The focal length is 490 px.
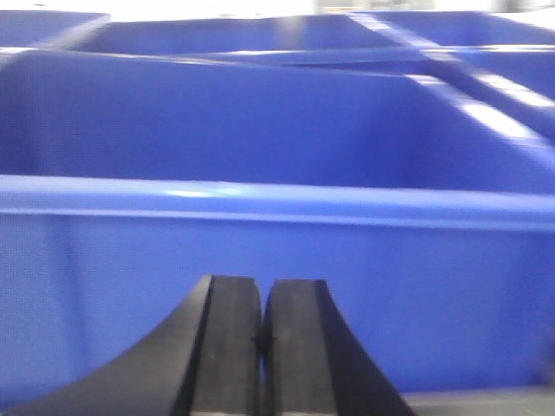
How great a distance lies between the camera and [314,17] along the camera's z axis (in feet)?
3.475

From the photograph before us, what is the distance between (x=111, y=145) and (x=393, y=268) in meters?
0.379

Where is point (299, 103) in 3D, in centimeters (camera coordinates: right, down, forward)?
(2.5, -11.8, 55.2)

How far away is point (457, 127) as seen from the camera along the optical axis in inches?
20.53

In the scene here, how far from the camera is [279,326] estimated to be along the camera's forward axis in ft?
0.310

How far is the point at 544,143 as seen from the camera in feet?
1.306

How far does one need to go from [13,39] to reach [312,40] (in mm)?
676

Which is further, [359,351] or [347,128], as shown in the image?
[347,128]

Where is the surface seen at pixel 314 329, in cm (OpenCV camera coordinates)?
(0.7, 2.3, 9.4)

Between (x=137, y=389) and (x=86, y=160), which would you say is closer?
(x=137, y=389)

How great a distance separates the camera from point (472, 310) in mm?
335

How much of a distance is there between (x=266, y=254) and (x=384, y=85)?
0.336 metres

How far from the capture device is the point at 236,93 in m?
0.555

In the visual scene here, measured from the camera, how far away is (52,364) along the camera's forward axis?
320 mm

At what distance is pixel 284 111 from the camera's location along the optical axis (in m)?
0.554

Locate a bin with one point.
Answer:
[244, 177]

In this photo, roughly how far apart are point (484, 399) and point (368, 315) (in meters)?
0.119

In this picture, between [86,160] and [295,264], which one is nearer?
[295,264]
